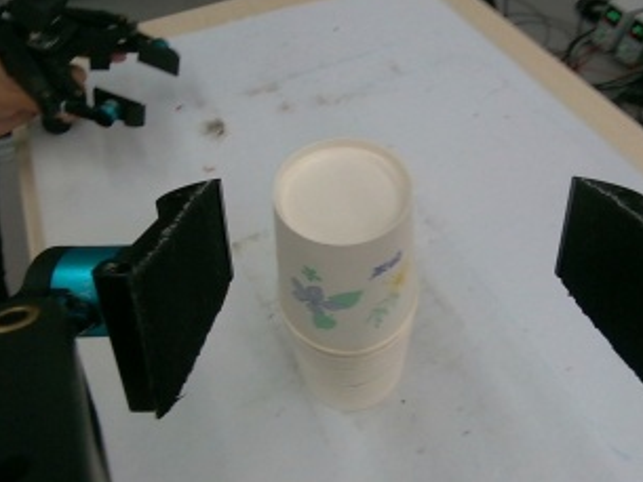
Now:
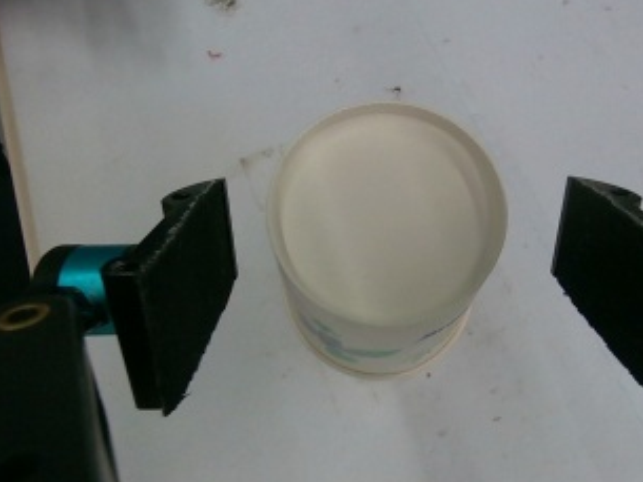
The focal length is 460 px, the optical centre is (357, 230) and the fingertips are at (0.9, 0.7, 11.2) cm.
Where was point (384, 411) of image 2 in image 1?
[367, 436]
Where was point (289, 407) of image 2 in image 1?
[283, 441]
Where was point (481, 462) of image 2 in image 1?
[458, 472]
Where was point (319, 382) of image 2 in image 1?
[308, 417]
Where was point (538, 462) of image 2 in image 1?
[508, 467]
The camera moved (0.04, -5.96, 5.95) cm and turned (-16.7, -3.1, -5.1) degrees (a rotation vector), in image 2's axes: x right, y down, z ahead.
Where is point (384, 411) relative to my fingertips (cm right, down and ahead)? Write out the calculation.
In image 1: (367, 436)
Lens distortion: small
Corrected for the turn = (367, 436) rotated by (16.7, 3.1, 5.1) degrees = (379, 291)
Shift in y = 291 − 411 = -120 px
Pixels from centre = 291 − 230 = 61 px
Depth = (focal length × move down − pixels from centre × move ahead) ÷ shift = (460 × (-5.96) − 61 × 5.95) ÷ (-120) = (-2741.6 − 362.95) ÷ (-120) = -3104.55 ÷ (-120) = 25.9 cm
Right of the camera = (x − centre x) × depth ÷ focal length = (384 − 357) × 25.9 ÷ 460 = 1.5 cm
Down from the camera = (y − centre y) × depth ÷ focal length = (411 − 230) × 25.9 ÷ 460 = 10.2 cm
Offset = (right, down, depth) − fingertips = (1.5, 10.2, 25.9) − (0.9, 0.7, 11.2) = (0.6, 9.5, 14.7) cm
Would the fingertips close on that exact spot? no
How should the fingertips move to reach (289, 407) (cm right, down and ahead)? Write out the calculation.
In image 1: (283, 441)
Lens distortion: small
Corrected for the turn = (283, 441) rotated by (16.7, 3.1, 5.1) degrees = (302, 288)
Shift in y = 288 − 407 = -119 px
Pixels from centre = 288 − 230 = 58 px
Depth = (focal length × move down − pixels from centre × move ahead) ÷ shift = (460 × (-5.96) − 58 × 5.95) ÷ (-119) = (-2741.6 − 345.1) ÷ (-119) = -3086.7 ÷ (-119) = 25.9 cm
Right of the camera = (x − centre x) × depth ÷ focal length = (289 − 357) × 25.9 ÷ 460 = -3.8 cm
Down from the camera = (y − centre y) × depth ÷ focal length = (407 − 230) × 25.9 ÷ 460 = 10.0 cm
Offset = (right, down, depth) − fingertips = (-3.8, 10.0, 25.9) − (0.9, 0.7, 11.2) = (-4.7, 9.3, 14.7) cm
Would the fingertips close on that exact spot? no
